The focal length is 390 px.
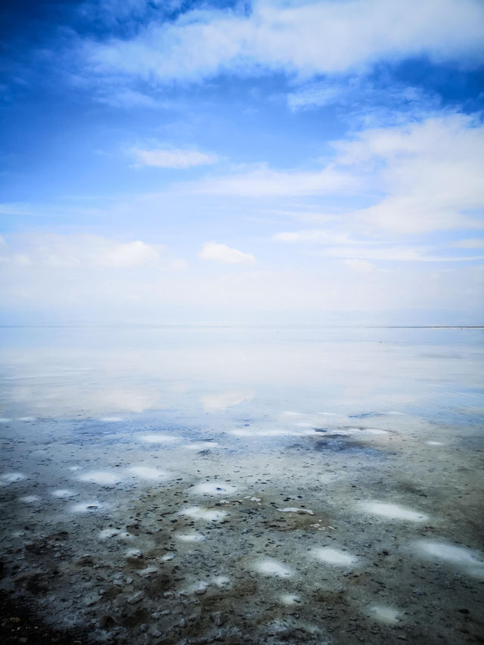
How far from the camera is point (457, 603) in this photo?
7.48ft

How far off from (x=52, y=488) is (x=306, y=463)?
2.77m

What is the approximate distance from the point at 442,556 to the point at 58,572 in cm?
264

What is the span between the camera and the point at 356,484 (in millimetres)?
4023

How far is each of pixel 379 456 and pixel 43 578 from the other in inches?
152

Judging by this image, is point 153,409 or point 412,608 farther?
point 153,409

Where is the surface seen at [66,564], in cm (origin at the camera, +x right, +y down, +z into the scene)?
(-120, 165, 263)

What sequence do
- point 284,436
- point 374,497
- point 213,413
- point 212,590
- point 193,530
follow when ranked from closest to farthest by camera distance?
1. point 212,590
2. point 193,530
3. point 374,497
4. point 284,436
5. point 213,413

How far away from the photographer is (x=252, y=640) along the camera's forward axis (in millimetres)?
2037

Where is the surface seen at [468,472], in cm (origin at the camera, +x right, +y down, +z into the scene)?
(252, 166, 430)

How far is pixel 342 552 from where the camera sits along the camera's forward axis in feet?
9.26

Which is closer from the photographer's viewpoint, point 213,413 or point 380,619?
point 380,619

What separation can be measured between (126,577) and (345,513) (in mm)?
1871

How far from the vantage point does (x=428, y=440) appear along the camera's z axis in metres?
5.49

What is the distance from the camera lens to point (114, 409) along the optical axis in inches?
290

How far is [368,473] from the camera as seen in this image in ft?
14.2

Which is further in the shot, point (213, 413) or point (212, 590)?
point (213, 413)

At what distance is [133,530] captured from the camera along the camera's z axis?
3.08 meters

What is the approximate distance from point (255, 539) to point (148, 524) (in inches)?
35.0

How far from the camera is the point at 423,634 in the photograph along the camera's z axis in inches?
81.4

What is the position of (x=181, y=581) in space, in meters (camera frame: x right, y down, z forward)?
(-0.39, 1.66, 2.48)

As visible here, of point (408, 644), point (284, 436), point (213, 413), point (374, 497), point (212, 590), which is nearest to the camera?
point (408, 644)

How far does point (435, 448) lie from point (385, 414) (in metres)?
1.92
